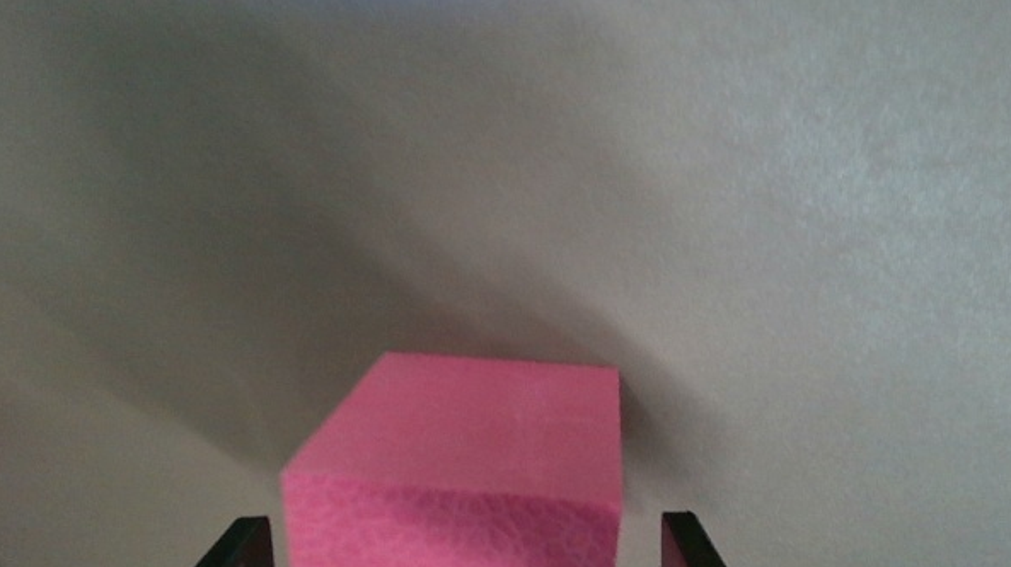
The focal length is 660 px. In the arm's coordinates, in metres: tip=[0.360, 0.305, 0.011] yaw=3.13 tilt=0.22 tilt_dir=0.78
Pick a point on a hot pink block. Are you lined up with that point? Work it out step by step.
Hot pink block: pixel (456, 537)
Going straight down, the gripper lands at: (468, 525)
Gap right in the picture ≈ 0.008 m
Gap up in the picture ≈ 0.028 m
Picture right, in the arm's axes = (cos(yaw), sin(yaw)) = (cos(3.13), sin(3.13)) = (-1.000, 0.012)
Picture up, in the arm's axes = (-sin(yaw), cos(yaw)) = (-0.012, -1.000)
Move = gap right × picture right + gap up × picture up = 0.008 × (-1.000, 0.012) + 0.028 × (-0.012, -1.000) = (-0.008, -0.028) m
New position = tip + move = (0.360, 0.305) + (-0.008, -0.028) = (0.352, 0.277) m
Length of the move = √((-0.008)² + (-0.028)²) = 0.029 m
Lined up (within 0.02 m)? 0.029 ≥ 0.02, so no
